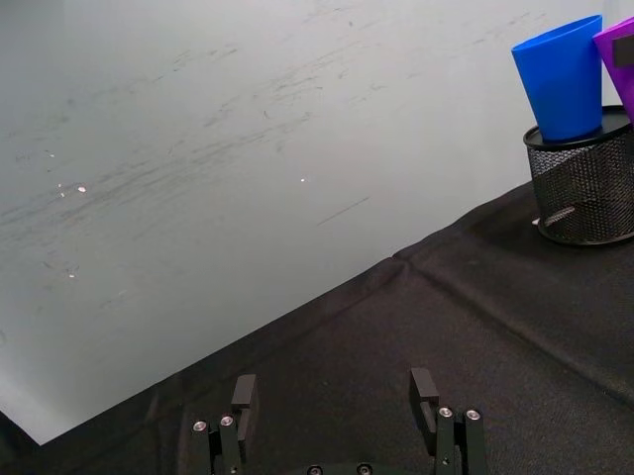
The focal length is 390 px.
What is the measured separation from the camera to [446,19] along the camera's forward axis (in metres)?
0.69

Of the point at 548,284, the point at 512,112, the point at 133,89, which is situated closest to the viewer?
the point at 548,284

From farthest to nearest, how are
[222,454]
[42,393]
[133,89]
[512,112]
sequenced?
[512,112] → [42,393] → [133,89] → [222,454]

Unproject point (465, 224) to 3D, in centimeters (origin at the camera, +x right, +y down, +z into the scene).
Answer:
(16.8, -0.8, 44.6)

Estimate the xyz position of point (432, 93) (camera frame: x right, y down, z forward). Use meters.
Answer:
(0.212, -0.257, 0.725)

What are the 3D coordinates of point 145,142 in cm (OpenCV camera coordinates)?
(-26.0, -13.2, 58.2)

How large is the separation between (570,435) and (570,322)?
92mm

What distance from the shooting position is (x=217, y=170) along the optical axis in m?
0.63

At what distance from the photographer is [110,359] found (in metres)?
0.66

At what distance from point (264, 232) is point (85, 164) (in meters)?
0.29

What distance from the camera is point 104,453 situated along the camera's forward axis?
33.4 cm

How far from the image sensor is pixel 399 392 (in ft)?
0.93

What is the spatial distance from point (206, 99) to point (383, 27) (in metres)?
0.32

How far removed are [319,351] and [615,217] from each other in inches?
10.85

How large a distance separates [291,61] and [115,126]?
0.28 m

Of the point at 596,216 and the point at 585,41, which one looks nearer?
the point at 585,41

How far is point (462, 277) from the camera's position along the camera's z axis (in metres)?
0.37

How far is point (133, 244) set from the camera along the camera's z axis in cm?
61.6

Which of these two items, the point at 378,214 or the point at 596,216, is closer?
the point at 596,216

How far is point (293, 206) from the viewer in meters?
0.69

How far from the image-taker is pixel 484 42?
2.399 feet

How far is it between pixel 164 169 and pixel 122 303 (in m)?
0.23
